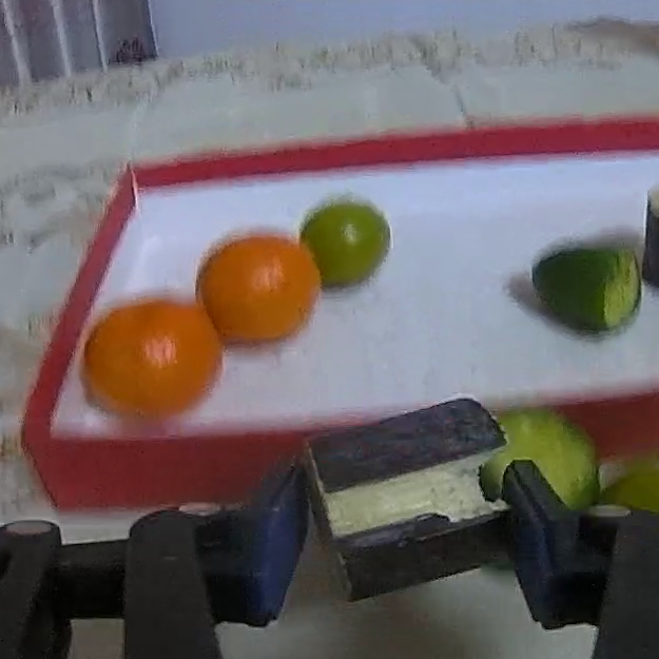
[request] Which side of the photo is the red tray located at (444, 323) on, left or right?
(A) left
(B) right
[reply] (B) right
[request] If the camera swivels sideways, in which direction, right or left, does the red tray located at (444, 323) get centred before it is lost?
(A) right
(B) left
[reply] (A) right
